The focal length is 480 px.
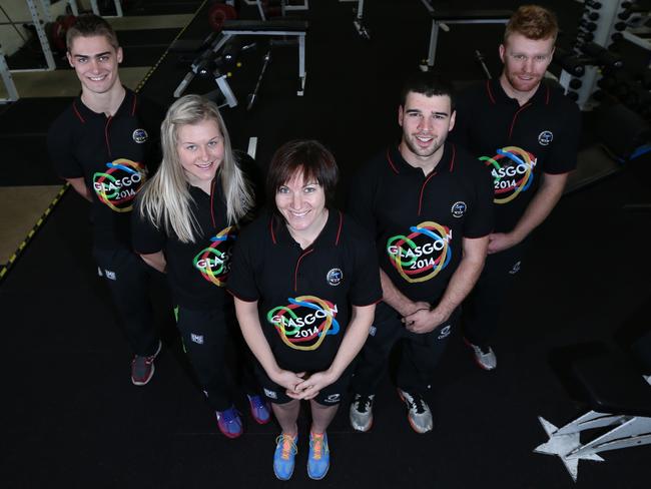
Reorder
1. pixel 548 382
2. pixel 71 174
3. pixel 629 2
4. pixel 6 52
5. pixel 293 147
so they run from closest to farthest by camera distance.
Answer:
pixel 293 147
pixel 71 174
pixel 548 382
pixel 629 2
pixel 6 52

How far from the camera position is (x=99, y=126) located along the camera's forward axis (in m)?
2.02

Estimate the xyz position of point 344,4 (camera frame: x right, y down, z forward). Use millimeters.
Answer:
(351, -4550, 9141)

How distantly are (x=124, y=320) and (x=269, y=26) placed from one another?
4.32 m

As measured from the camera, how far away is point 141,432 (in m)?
2.39

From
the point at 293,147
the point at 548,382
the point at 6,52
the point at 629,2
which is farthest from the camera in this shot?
the point at 6,52

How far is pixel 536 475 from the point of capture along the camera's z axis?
221 centimetres

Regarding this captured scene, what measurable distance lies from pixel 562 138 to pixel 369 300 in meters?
1.10

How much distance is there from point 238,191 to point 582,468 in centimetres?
201

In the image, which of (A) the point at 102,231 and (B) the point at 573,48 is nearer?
(A) the point at 102,231

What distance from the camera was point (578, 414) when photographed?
2.44m

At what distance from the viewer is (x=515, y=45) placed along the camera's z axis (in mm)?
1938

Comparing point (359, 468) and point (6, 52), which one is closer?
point (359, 468)

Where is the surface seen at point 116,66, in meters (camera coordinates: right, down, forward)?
(-0.89, -0.76, 2.05)

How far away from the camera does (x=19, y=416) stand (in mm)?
2473

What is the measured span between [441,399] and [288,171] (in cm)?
167

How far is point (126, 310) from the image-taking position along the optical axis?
7.89 feet

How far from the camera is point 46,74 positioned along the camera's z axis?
6414mm

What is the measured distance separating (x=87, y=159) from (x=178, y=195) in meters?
0.62

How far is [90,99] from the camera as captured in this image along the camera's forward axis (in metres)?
1.99

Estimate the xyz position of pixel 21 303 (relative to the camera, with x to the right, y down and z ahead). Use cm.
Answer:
(-197, 38, 312)

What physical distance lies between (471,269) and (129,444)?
1.81 meters

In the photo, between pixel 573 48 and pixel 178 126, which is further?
pixel 573 48
